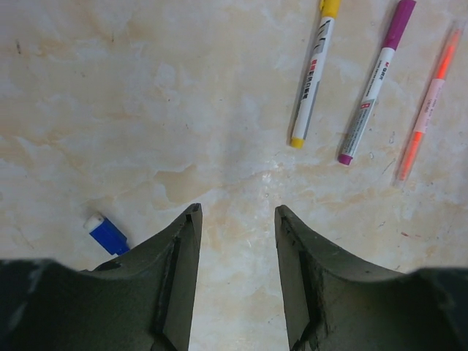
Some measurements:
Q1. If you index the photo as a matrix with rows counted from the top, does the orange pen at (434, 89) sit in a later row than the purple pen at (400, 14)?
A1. yes

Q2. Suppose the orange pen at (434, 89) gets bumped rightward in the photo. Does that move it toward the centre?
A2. no

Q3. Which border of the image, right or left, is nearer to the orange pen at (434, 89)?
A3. right

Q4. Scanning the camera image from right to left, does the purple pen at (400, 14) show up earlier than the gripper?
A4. yes

